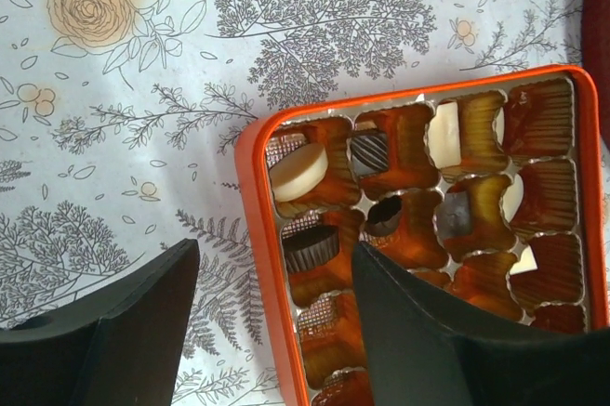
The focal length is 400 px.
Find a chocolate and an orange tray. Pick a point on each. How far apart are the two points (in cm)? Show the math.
Chocolate: pixel (310, 246), depth ≈ 20.8 cm
Orange tray: pixel (550, 297), depth ≈ 23.4 cm
Difference across the image ≈ 14.8 cm
Depth difference = 23.4 - 20.8 = 2.6 cm
Distance = √(difference across the image² + depth difference²) = √(14.8² + 2.6²) = 15.0 cm
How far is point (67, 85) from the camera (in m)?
0.194
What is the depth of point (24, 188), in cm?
19.4
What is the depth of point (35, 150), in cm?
19.3
